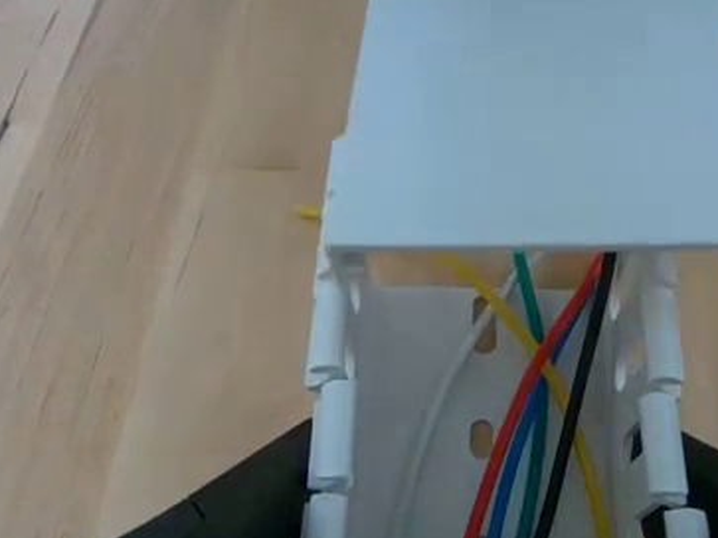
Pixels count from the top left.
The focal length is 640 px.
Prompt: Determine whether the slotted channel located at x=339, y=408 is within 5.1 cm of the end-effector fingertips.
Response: Yep.

